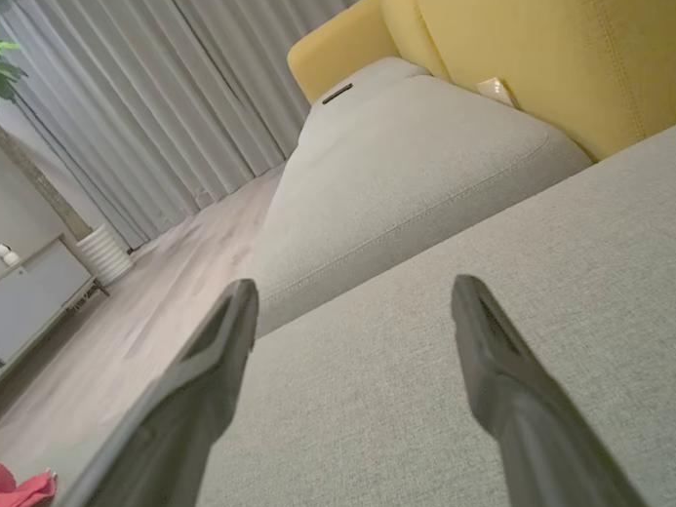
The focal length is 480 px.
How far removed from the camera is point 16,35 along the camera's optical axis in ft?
11.642

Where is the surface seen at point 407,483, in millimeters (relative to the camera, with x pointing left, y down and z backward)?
(-36, 118, -244)

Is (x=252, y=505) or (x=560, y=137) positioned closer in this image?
(x=252, y=505)

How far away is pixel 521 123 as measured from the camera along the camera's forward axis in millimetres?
710

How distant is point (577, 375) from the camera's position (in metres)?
0.242

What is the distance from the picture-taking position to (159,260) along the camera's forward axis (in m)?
3.234

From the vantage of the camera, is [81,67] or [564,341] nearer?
[564,341]

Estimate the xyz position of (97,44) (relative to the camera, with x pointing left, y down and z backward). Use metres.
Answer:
(1.790, -1.557, -3.578)

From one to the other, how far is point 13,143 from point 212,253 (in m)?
1.788

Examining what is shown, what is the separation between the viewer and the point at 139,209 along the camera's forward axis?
4.103 meters

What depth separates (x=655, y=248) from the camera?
290 millimetres

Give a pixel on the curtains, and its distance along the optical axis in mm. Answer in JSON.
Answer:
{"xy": [191, 40], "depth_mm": 3571}

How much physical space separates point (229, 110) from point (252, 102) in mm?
189

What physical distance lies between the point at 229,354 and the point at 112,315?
2861mm

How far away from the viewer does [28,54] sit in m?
3.600

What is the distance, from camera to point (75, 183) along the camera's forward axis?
396.0 centimetres

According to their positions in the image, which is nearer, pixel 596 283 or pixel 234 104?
pixel 596 283

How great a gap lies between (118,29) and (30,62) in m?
0.743
